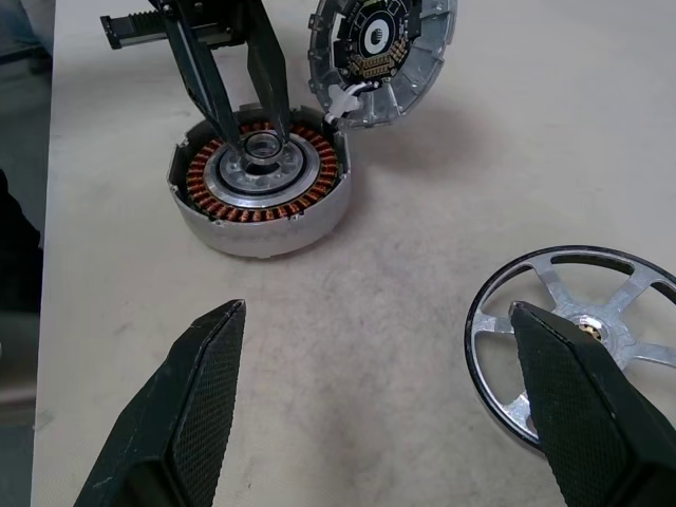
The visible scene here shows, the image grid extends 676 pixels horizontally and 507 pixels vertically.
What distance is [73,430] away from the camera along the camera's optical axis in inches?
5.49

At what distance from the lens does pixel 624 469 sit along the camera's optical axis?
0.061 metres

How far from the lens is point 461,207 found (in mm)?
196

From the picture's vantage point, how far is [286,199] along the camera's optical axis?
0.179 meters

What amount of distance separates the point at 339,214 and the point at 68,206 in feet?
0.452

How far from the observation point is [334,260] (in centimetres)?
18.4

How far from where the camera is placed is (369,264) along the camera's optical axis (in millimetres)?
182

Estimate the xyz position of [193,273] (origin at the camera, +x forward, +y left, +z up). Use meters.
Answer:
(0.182, 0.061, -0.009)

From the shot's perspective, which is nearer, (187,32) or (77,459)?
(77,459)

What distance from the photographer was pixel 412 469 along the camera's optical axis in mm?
131

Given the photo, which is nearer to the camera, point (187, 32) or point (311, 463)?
point (311, 463)

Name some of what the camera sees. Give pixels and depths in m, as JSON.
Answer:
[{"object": "spoked rotor", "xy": [611, 321], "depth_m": 0.126}]

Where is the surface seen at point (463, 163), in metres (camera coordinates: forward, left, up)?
(0.215, -0.067, 0.046)

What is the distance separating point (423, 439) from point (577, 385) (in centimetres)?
7.5

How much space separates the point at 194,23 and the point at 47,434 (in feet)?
0.582

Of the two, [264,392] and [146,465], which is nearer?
[146,465]

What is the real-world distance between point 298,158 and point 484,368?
11.8cm

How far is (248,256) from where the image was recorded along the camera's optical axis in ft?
0.594
